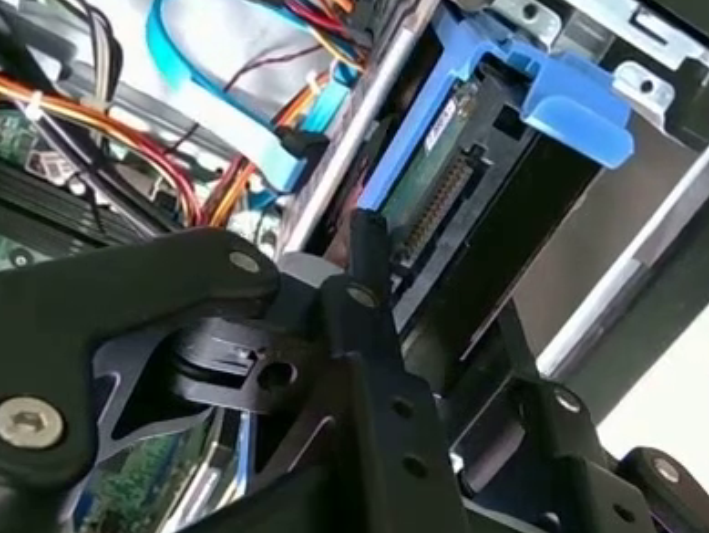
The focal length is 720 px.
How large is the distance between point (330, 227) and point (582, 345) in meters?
0.080

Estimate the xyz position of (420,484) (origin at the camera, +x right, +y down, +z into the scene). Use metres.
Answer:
(0.007, 0.025, 0.080)

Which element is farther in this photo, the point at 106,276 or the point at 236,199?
the point at 236,199

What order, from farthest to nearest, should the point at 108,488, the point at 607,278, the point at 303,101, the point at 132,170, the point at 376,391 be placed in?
the point at 108,488 > the point at 132,170 > the point at 303,101 > the point at 607,278 > the point at 376,391

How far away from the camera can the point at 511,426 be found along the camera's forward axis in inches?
4.83

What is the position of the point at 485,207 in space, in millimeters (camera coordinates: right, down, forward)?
(26, -12, 146)

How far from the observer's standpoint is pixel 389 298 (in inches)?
4.99

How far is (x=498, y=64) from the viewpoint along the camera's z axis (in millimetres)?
147

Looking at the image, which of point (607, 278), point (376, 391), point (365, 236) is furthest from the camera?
point (607, 278)

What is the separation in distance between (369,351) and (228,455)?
250 millimetres

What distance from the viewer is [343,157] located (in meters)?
0.203

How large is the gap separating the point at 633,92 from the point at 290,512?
0.486 ft

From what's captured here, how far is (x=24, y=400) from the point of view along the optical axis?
0.071 metres

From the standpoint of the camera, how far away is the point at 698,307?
0.638 feet

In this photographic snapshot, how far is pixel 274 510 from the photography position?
0.076 m

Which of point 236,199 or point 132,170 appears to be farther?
point 132,170

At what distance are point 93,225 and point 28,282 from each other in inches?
10.79

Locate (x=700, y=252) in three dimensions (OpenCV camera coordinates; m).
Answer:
(0.090, -0.003, 0.187)

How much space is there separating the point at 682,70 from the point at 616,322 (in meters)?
0.066

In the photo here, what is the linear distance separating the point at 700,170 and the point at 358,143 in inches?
3.50

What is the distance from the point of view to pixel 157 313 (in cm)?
9.4

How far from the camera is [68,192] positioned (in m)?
0.338

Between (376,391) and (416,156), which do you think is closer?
(376,391)
